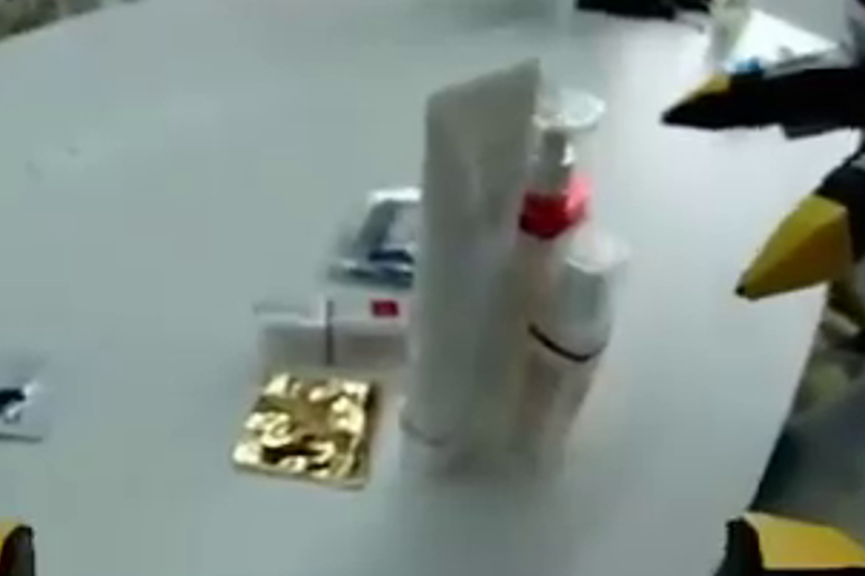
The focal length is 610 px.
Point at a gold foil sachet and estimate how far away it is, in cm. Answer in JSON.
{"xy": [310, 425], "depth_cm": 29.4}
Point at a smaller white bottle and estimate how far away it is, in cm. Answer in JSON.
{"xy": [565, 345], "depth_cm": 22.5}
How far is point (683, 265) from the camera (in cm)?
40.6
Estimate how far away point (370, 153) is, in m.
0.518
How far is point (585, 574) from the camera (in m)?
0.229
